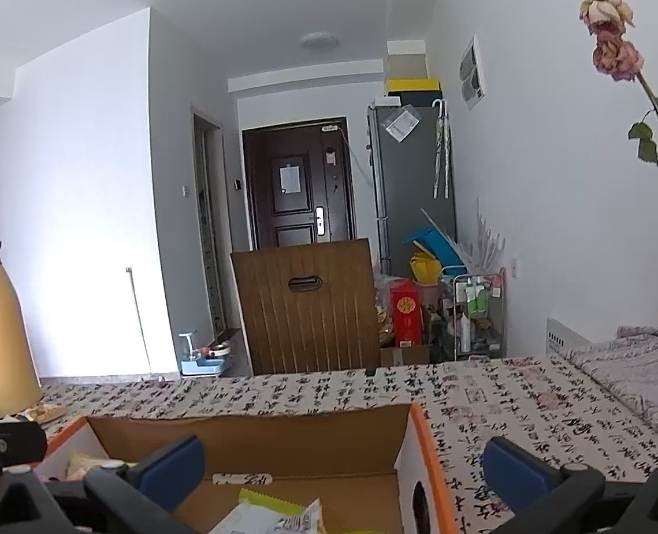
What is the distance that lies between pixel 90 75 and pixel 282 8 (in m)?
1.500

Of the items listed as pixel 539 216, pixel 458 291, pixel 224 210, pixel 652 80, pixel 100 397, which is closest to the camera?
pixel 100 397

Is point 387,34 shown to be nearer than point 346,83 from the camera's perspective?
Yes

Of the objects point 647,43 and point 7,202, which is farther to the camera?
point 7,202

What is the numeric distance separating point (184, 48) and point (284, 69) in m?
1.359

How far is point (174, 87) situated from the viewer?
3.002 m

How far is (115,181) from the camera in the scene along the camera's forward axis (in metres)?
2.639

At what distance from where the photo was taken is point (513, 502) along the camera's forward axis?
0.308 ft

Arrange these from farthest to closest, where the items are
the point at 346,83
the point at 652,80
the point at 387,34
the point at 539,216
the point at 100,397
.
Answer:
the point at 346,83, the point at 387,34, the point at 539,216, the point at 652,80, the point at 100,397

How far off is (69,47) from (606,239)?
139.25 inches

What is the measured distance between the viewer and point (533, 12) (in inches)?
47.17

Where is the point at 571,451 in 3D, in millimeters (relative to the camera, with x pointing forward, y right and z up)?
(337, 234, -168)

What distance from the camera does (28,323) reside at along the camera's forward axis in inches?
110.04

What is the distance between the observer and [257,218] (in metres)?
4.819

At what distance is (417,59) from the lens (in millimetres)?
3443

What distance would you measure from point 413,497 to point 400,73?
3.820m

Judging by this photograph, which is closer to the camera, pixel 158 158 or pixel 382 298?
pixel 382 298

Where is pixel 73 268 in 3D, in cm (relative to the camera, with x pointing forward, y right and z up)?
(271.3, -183.7, 5.6)

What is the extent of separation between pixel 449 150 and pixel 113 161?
90.91 inches

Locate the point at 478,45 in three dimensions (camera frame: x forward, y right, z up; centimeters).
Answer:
(191.0, 73.4, 116.7)

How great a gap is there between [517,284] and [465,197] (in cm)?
98.6

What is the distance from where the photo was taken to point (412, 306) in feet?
6.201

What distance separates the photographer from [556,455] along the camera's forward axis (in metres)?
0.335
